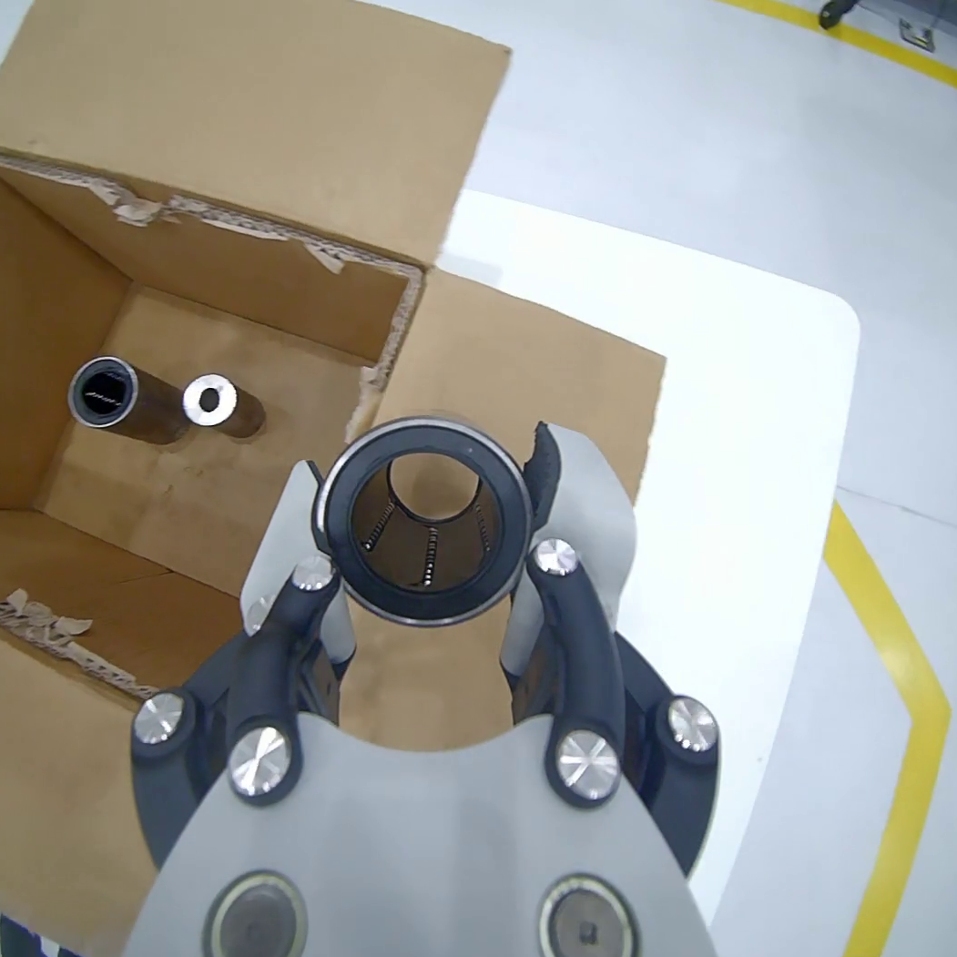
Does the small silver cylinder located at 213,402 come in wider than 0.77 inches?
Yep.
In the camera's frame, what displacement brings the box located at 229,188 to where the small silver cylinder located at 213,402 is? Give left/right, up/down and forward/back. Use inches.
Left by 2.5 inches, down by 3.6 inches, forward by 4.3 inches.
